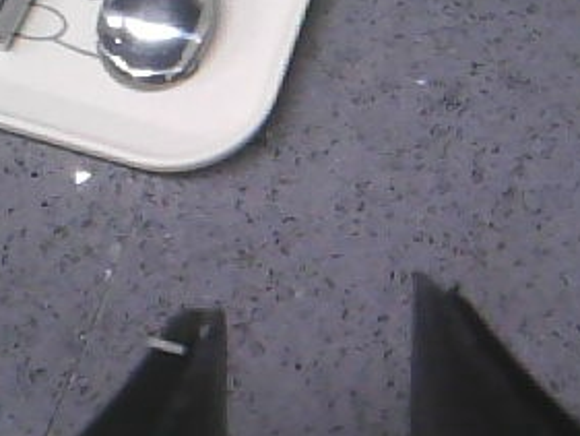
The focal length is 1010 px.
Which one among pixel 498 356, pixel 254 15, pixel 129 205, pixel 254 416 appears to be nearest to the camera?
pixel 498 356

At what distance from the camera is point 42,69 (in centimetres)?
32.7

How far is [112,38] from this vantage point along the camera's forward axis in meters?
0.327

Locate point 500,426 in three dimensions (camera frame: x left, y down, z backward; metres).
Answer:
(-0.018, 0.017, -0.087)

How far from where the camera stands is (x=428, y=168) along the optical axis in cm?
32.0

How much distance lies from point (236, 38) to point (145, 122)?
0.138 ft

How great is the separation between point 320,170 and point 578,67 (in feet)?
0.309

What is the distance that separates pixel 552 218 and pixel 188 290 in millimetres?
113

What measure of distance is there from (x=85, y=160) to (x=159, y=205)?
0.093 ft

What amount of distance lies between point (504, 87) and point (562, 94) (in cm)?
1.9

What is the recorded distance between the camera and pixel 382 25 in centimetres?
33.7

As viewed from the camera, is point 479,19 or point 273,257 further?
point 479,19

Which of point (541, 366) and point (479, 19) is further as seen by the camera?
point (479, 19)

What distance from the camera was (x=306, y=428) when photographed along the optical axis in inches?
11.50

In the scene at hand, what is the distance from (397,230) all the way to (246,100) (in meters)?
0.064

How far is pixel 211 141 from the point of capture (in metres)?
0.318

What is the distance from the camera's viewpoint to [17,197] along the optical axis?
313mm

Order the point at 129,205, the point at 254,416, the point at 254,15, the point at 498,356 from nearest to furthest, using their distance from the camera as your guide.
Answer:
the point at 498,356
the point at 254,416
the point at 129,205
the point at 254,15

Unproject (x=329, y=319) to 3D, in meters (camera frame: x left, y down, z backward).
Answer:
(-0.012, 0.029, -0.303)

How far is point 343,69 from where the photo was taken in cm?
33.1

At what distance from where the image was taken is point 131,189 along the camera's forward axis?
0.315 m

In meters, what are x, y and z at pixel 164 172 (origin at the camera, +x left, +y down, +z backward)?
(0.039, -0.014, -0.316)

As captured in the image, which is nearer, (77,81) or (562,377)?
(562,377)
